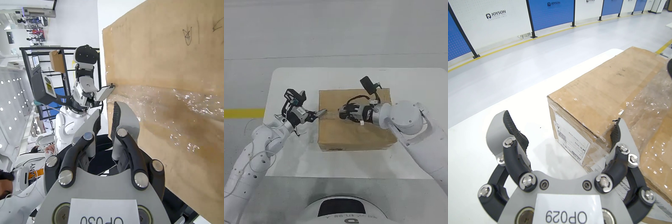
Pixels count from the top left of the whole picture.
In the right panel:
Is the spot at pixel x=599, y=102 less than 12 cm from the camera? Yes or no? No.
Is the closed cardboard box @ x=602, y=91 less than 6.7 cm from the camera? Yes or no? No.
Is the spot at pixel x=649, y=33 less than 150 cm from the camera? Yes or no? No.
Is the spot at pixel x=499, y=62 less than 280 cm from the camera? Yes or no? Yes.
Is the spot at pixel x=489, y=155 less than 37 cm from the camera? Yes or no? Yes.
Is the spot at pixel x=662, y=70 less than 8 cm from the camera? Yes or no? No.
